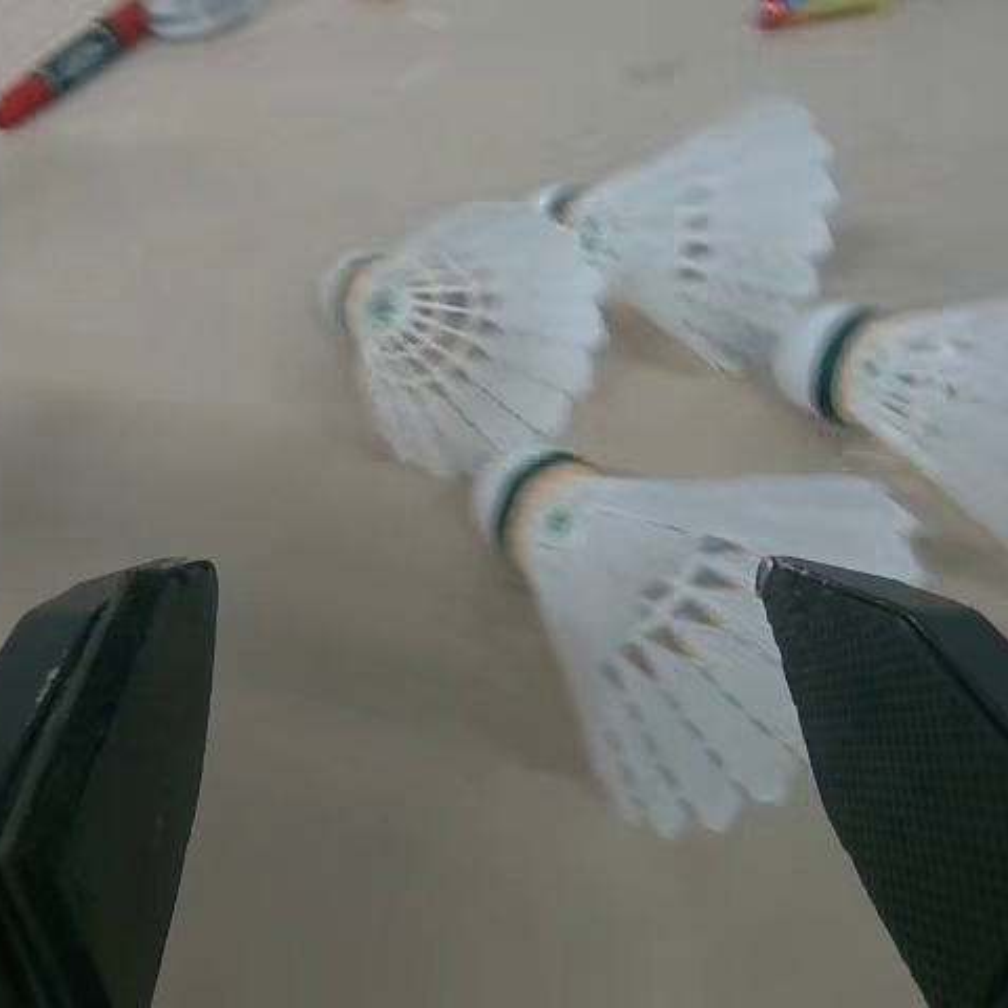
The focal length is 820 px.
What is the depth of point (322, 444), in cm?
21.0
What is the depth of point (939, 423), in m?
0.159
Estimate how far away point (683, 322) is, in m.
0.205
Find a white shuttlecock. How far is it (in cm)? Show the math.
Position in the image: (473, 324)
Opposite edges: (363, 386), (599, 280)
Apparent size = √((599 − 363)² + (386 − 280)²) = 259 px
True size ≈ 6.4 cm
Distance from the camera = focal length × true size ÷ apparent size = 820 × 6.4 ÷ 259 = 20.3 cm
